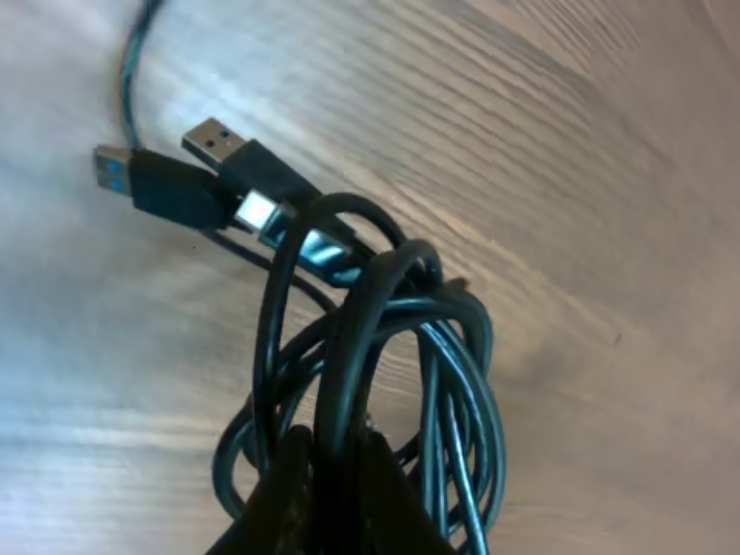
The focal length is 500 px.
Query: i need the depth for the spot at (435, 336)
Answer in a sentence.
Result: I'd say 4.8 inches.
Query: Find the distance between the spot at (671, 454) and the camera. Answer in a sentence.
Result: The depth is 19.5 inches.
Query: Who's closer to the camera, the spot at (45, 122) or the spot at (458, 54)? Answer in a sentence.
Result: The spot at (45, 122) is the nearer one.
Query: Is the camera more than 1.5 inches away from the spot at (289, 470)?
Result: Yes.
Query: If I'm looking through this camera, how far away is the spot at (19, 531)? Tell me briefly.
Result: Looks like 9.5 inches.
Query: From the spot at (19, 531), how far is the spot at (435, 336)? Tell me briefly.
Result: roughly 10.0 inches
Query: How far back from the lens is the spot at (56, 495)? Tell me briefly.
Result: About 9.6 inches.
